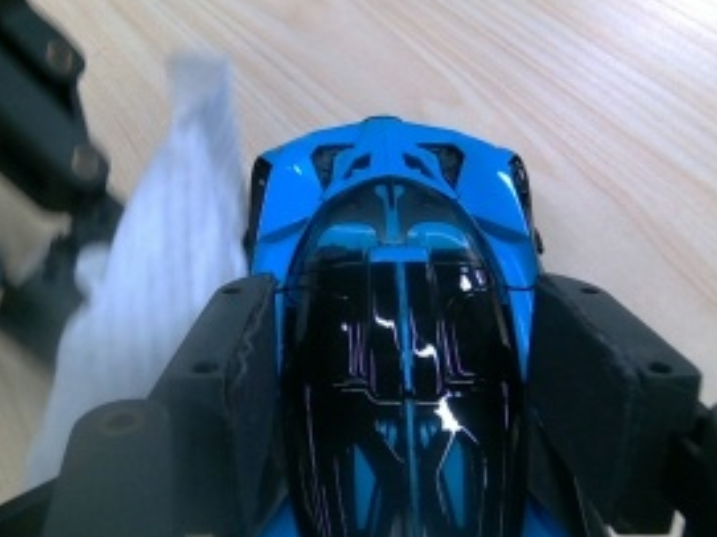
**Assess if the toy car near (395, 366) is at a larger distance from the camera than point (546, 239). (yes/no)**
No.

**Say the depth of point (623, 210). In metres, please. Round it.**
I'd estimate 0.16 m.

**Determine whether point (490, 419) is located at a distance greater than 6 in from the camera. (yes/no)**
No.

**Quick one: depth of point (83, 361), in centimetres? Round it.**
That's 10 cm.

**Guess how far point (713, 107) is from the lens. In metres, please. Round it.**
Somewhere near 0.19 m.

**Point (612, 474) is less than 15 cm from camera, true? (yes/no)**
Yes.

